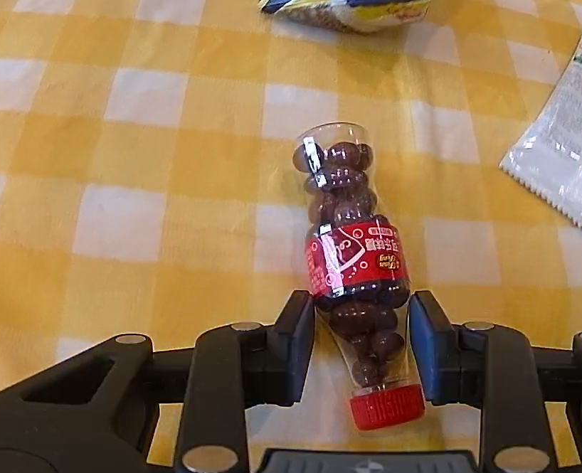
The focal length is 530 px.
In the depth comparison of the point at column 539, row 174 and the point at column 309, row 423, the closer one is the point at column 309, row 423.
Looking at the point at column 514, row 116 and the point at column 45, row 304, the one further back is the point at column 514, row 116.
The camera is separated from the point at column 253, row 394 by 10.7 centimetres.
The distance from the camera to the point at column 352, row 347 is 14.6 centimetres.
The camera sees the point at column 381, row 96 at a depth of 21.6 centimetres.
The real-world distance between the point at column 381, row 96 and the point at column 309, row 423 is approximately 13.6 centimetres.
